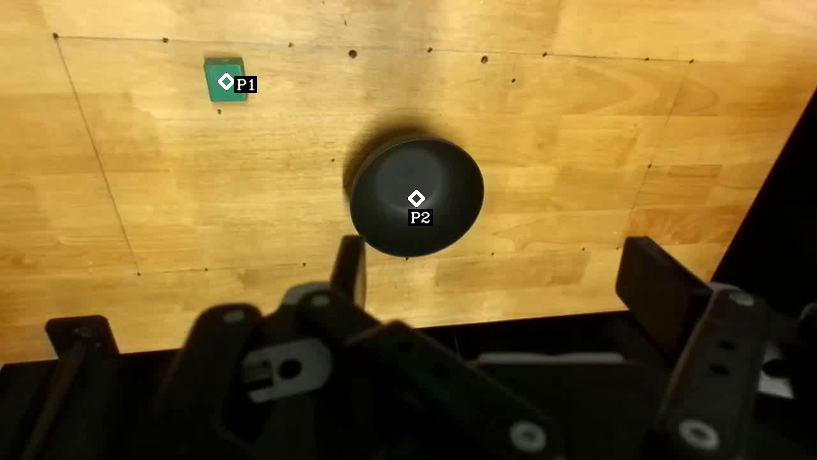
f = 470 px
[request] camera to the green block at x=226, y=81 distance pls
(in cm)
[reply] Approximately 43.2 centimetres.
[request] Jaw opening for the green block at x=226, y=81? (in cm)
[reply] Approximately 3.6 centimetres.
